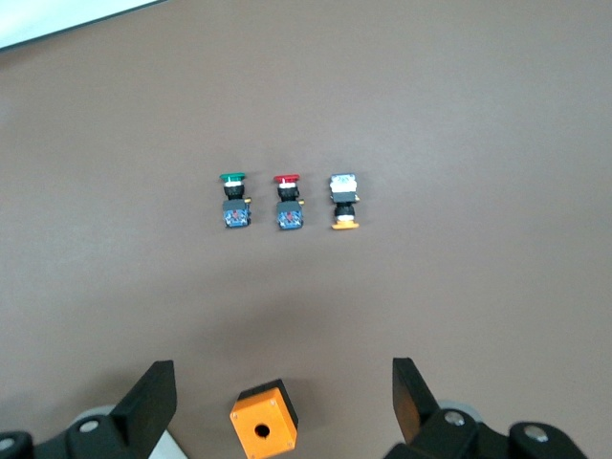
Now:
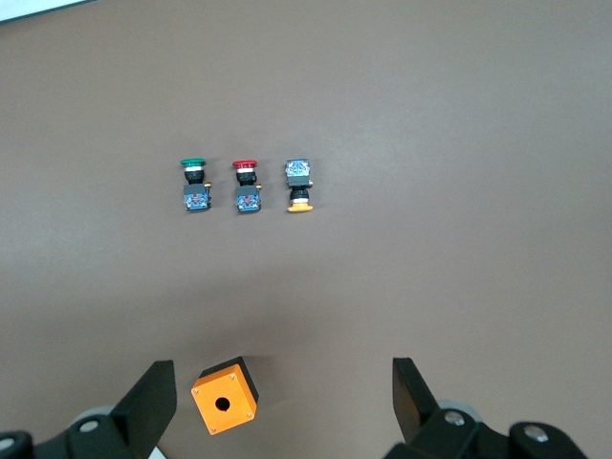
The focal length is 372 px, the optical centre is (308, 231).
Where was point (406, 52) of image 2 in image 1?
[464, 55]
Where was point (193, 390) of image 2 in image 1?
[232, 415]
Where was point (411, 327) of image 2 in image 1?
[464, 354]
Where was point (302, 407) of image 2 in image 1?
[344, 435]
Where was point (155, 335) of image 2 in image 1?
[193, 353]
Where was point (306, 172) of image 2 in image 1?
[352, 188]
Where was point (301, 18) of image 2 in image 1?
[348, 21]
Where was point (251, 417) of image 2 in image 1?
[292, 446]
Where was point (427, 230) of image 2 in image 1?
[484, 250]
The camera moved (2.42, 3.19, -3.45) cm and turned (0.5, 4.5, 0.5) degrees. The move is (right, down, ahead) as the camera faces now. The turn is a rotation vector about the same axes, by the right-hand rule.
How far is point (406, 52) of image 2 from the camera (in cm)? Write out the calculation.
In image 1: (464, 55)
Lens distortion: small
Without the rotation = (464, 55) rotated by (-0.5, -4.5, -0.5) degrees = (429, 63)
Disparity in x = 429 - 406 = 23 px
Pixels from centre = 429 - 308 = 121 px
Depth = (focal length * move right - pixels from centre * move ahead) / disparity = (372 * 2.42 - 121 * (-3.45)) / 23 = (900.24 - (-417.45)) / 23 = 1317.69 / 23 = 57.3 cm
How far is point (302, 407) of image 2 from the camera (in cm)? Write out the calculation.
In image 1: (344, 435)
Lens distortion: small
Without the rotation = (344, 435) rotated by (-0.5, -4.5, -0.5) degrees = (317, 438)
Disparity in y = 438 - 407 = 31 px
Pixels from centre = 438 - 231 = 207 px
Depth = (focal length * move down - pixels from centre * move ahead) / disparity = (372 * 3.19 - 207 * (-3.45)) / 31 = (1186.68 - (-714.15)) / 31 = 1900.83 / 31 = 61.3 cm
